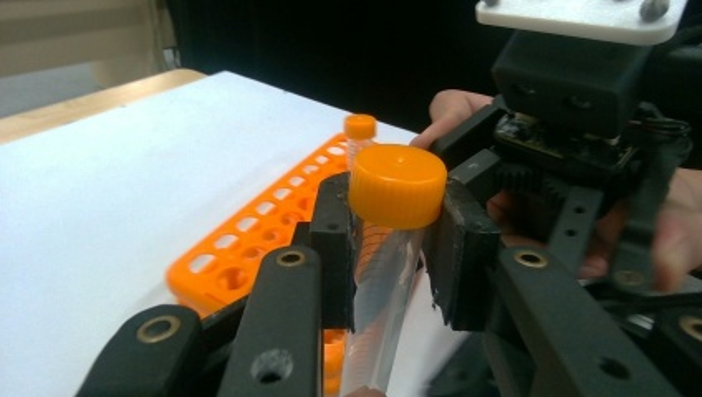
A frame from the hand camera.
<question>What gripper opening do I need for the orange screw cap? Reply in plain English.</question>
<answer>About 2.3 cm, judging by the image.</answer>
<question>How far away from the viewer does the orange screw cap sit? Reply in plain English.</question>
<answer>It's 8.2 cm away.</answer>
